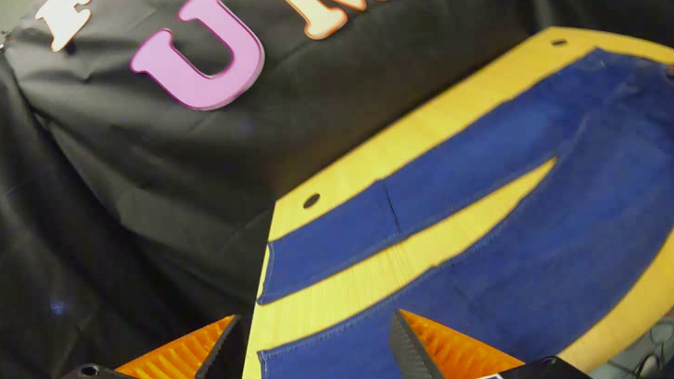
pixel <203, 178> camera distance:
0.68 meters.
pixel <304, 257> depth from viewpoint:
0.57 meters.
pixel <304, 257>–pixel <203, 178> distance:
0.35 meters.
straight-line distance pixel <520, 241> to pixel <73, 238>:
1.03 meters.
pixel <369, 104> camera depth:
0.66 meters.
